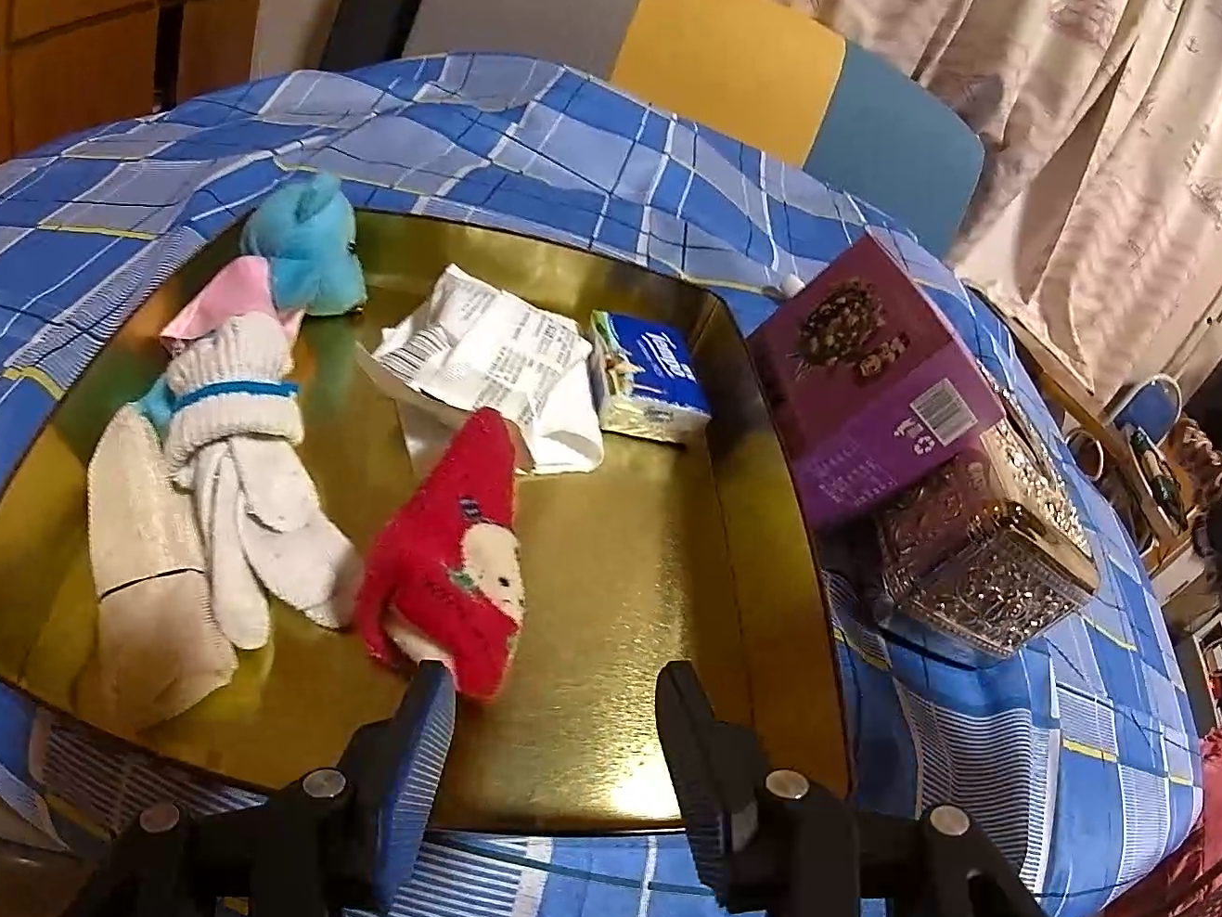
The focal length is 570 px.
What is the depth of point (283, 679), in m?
0.165
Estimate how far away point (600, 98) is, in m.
0.595
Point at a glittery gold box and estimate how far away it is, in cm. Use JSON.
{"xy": [983, 550], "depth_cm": 19.4}
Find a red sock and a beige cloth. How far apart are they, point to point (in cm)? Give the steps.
Red sock: pixel (455, 561), depth ≈ 16.6 cm
Beige cloth: pixel (138, 578), depth ≈ 14.8 cm
Offset across the image ≈ 10.4 cm
Depth offset = 16.6 − 14.8 = 1.8 cm
Total distance = √(offset across the image² + depth offset²) = √(10.4² + 1.8²) = 10.6 cm
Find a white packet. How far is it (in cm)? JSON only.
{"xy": [493, 357], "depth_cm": 22.1}
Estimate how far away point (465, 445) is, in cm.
18.5
